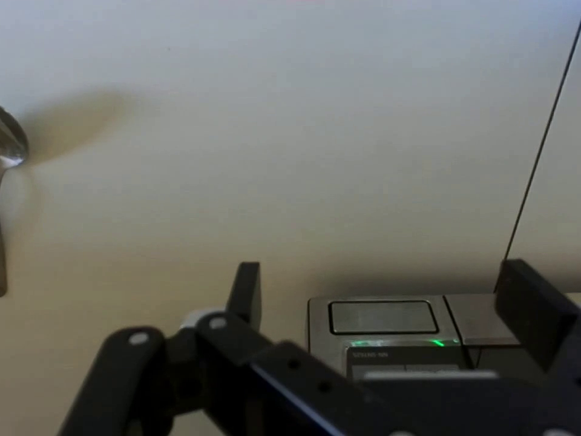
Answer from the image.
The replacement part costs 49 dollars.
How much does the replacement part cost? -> The replacement part costs 49 dollars.
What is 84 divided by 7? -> 84 divided by 7 is 12.
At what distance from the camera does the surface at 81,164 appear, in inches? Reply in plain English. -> 10.8 in.
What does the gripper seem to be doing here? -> Reaching toward a metallic device
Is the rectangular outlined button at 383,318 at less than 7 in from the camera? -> no
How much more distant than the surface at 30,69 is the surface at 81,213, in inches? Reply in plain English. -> The surface at 81,213 sits 2.0 in further back.
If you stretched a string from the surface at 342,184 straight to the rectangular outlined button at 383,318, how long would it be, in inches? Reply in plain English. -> It comes to 3.4 in.
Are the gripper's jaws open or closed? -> Open
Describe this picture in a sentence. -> A black gripper is held over a silver device with small green lights on a pale surface, with part of a metal spoon at the left edge.
